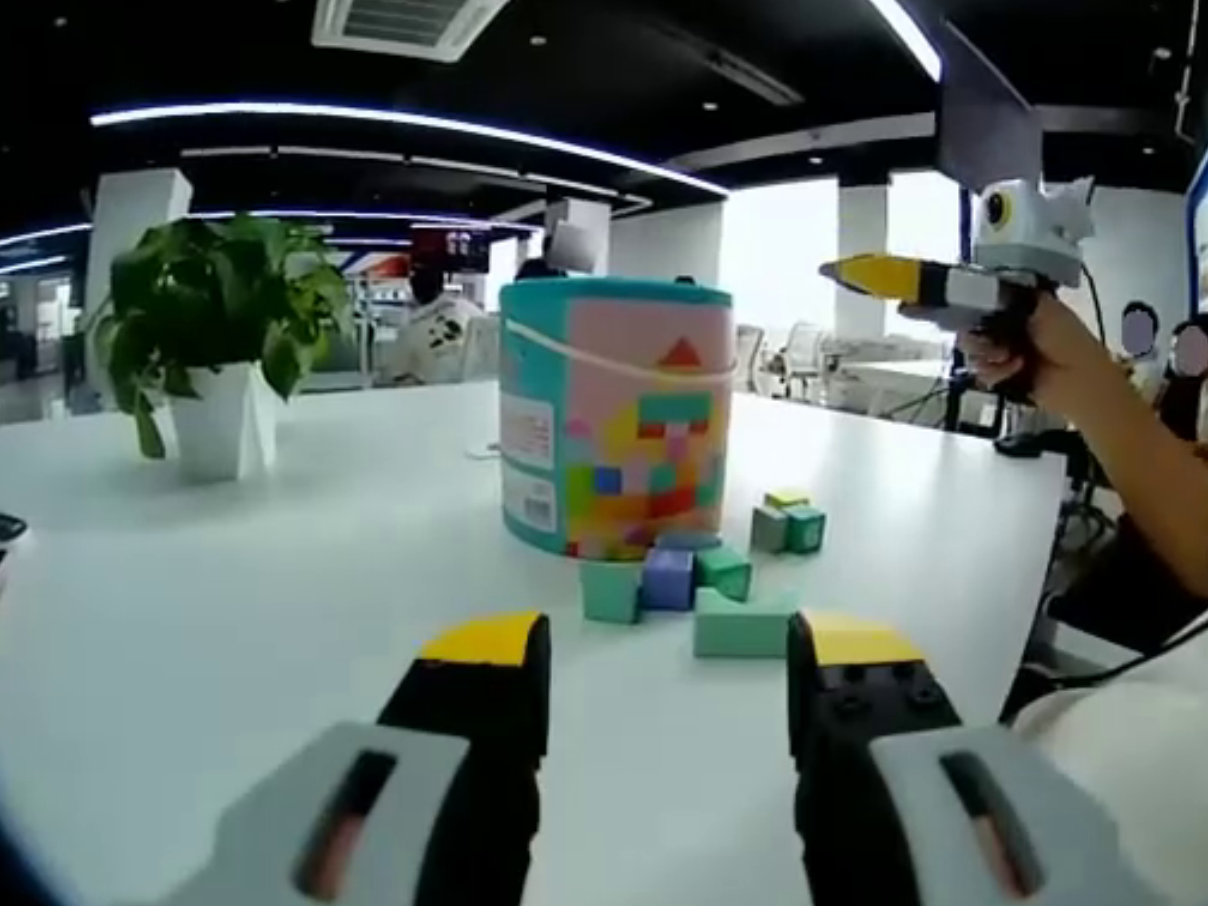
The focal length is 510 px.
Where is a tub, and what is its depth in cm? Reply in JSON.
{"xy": [612, 415], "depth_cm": 34.1}
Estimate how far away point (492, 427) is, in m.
0.756
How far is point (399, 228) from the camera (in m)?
5.835
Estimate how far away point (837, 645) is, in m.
0.088
